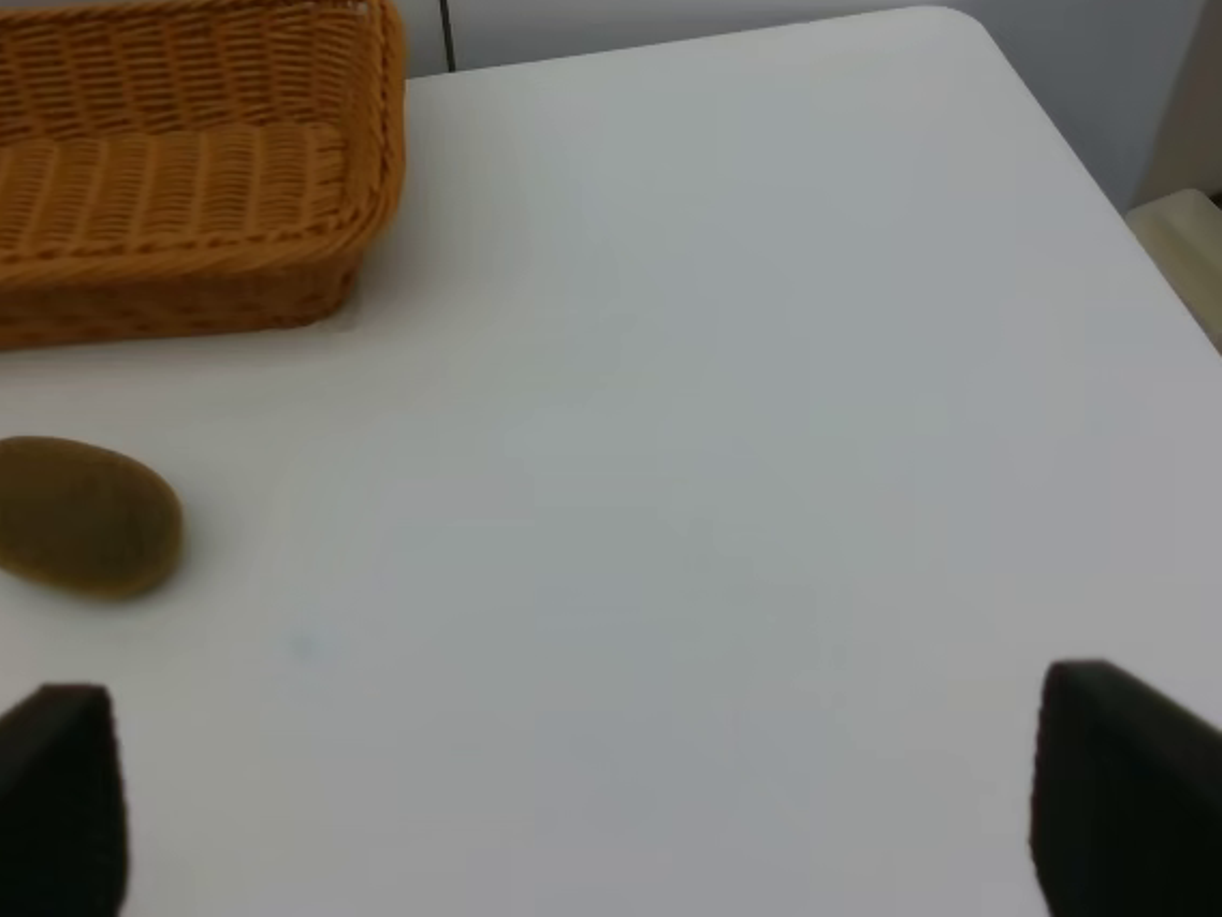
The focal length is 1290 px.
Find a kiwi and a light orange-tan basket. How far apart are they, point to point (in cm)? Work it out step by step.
Kiwi: at (78, 518), depth ≈ 43.0 cm
Light orange-tan basket: at (170, 166), depth ≈ 62.7 cm
Difference in the image plane ≈ 15.5 cm
Depth difference = 62.7 − 43.0 = 19.7 cm
Distance = √(difference in the image plane² + depth difference²) = √(15.5² + 19.7²) = 25.1 cm
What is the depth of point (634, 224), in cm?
58.3
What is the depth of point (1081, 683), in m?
0.110
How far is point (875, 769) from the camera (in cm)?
39.3
